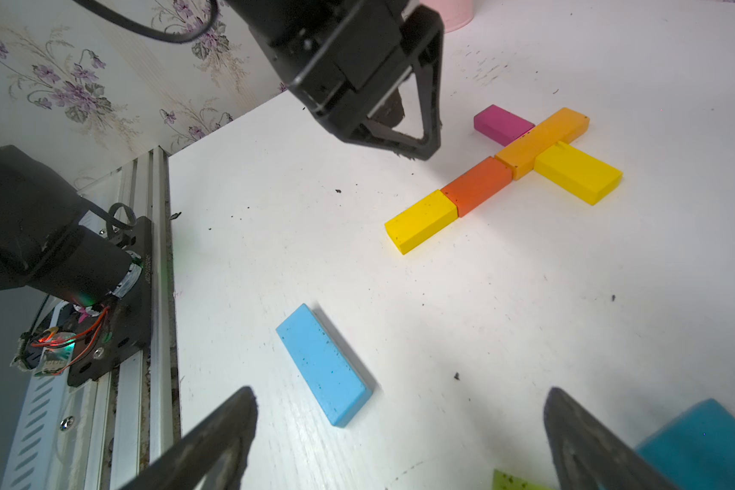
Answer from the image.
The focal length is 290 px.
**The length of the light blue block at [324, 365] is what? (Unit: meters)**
I'd put the light blue block at [324, 365] at 0.09 meters.

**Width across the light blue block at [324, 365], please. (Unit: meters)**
I'd say 0.03 meters.

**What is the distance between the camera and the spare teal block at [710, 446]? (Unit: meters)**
Maybe 0.13 meters.

